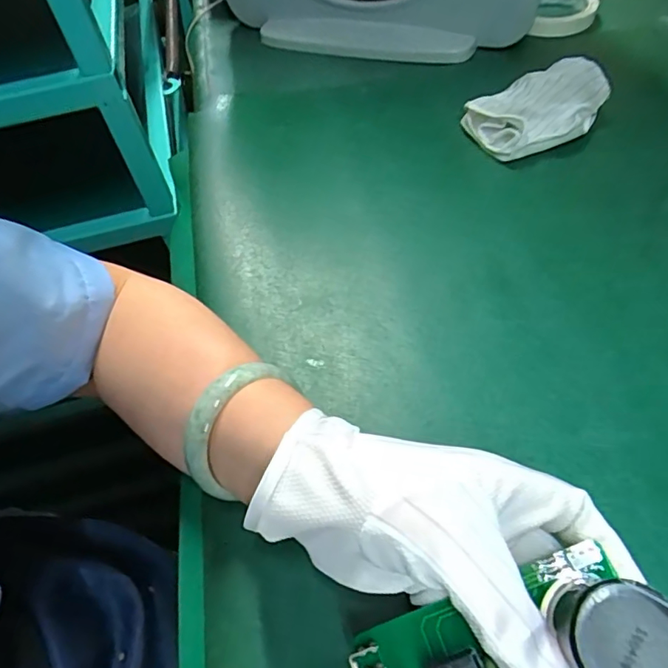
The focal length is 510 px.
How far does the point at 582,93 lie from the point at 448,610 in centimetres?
42.5

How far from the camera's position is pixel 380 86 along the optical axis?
0.546 meters

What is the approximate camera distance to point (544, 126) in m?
0.427

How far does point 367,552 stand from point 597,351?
0.210 m

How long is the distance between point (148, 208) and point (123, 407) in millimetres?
205

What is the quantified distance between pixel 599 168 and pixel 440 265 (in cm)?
16.7

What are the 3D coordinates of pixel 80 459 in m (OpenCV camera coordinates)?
(-0.338, 0.167, 0.678)

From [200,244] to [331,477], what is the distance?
26.0cm

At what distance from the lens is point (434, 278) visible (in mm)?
372

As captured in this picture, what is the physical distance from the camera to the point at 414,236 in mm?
399

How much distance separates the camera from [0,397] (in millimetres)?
261

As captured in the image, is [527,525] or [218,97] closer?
[527,525]

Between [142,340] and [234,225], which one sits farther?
[234,225]

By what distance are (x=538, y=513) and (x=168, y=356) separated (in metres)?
0.190

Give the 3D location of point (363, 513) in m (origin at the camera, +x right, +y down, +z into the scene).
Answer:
(0.011, 0.066, 0.187)

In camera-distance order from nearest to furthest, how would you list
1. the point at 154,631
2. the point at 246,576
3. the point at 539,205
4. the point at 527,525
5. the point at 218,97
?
the point at 527,525 < the point at 246,576 < the point at 154,631 < the point at 539,205 < the point at 218,97

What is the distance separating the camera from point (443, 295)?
0.360 metres

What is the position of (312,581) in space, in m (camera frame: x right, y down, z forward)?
(-0.010, 0.122, 0.252)

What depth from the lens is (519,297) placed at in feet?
1.139

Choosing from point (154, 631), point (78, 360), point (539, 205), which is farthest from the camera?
point (539, 205)

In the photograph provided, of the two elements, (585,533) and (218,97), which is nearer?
(585,533)

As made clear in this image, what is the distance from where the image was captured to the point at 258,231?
410mm

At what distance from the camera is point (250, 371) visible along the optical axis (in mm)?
249
